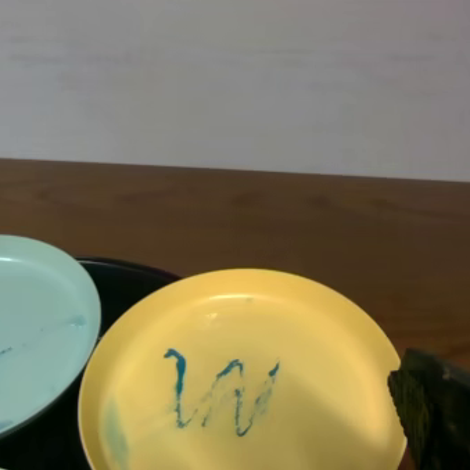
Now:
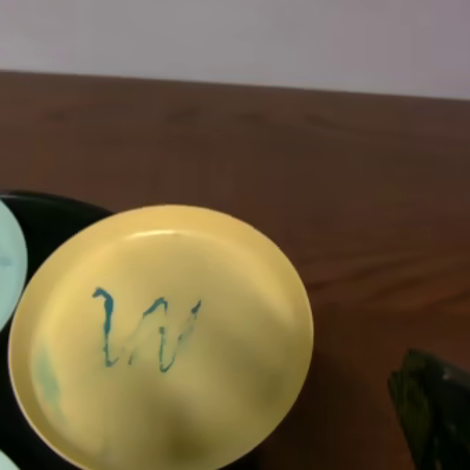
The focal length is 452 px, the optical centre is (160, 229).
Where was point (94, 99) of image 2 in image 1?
[166, 185]
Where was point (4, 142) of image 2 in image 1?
[82, 219]
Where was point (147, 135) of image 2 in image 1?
[216, 216]
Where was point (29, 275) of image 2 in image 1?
[102, 332]
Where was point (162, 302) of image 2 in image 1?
[237, 364]
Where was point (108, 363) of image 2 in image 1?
[180, 424]
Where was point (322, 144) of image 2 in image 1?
[395, 226]
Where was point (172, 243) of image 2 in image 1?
[246, 307]
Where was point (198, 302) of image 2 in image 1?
[276, 365]
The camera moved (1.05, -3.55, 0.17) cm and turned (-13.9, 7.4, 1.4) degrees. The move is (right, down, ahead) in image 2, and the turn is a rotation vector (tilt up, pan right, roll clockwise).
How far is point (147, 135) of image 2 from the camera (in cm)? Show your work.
Same point in image 1: (216, 216)
Lens distortion: small
With the camera's turn undone = (216, 216) rotated by (13.9, -7.4, -1.4) degrees = (156, 103)
Shift in y = 103 - 135 = -32 px
Pixels from centre = 103 - 229 = -126 px
Depth = (focal length * move down - pixels from centre * move ahead) / shift = (452 * (-3.55) - (-126) * 0.17) / (-32) = (-1604.6 - (-21.42)) / (-32) = -1583.18 / (-32) = 49.5 cm
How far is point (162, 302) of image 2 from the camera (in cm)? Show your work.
Same point in image 1: (237, 364)
Lens distortion: small
With the camera's turn undone = (237, 364) rotated by (13.9, -7.4, -1.4) degrees = (178, 248)
Shift in y = 248 - 302 = -54 px
Pixels from centre = 248 - 229 = 19 px
Depth = (focal length * move down - pixels from centre * move ahead) / shift = (452 * (-3.55) - 19 * 0.17) / (-54) = (-1604.6 - 3.23) / (-54) = -1607.83 / (-54) = 29.8 cm
